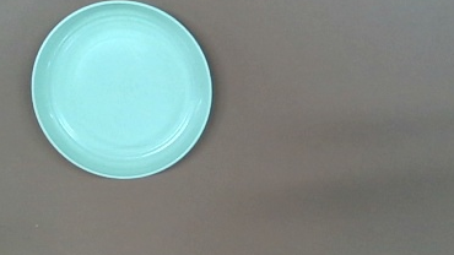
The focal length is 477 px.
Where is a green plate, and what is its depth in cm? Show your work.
Position in the image: (123, 88)
Edge pixels: (31, 89), (212, 89)
Apparent size = 212 - 31 = 181 px
Physical size ≈ 20.1 cm
Distance from the camera = focal length * physical size / apparent size = 477 * 20.1 / 181 = 53.0 cm
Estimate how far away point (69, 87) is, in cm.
53.8
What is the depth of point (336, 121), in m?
0.572
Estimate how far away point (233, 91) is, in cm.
55.7
